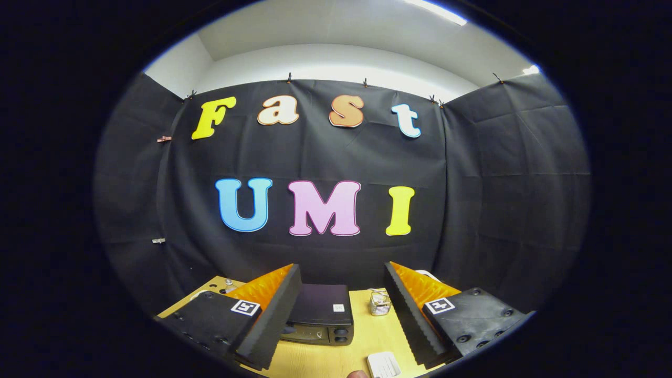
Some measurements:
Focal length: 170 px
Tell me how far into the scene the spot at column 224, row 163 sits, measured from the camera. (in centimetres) 64.5
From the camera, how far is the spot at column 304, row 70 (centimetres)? 69.4
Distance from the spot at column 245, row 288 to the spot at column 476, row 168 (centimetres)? 99.3
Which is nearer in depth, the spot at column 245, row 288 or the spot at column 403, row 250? spot at column 245, row 288
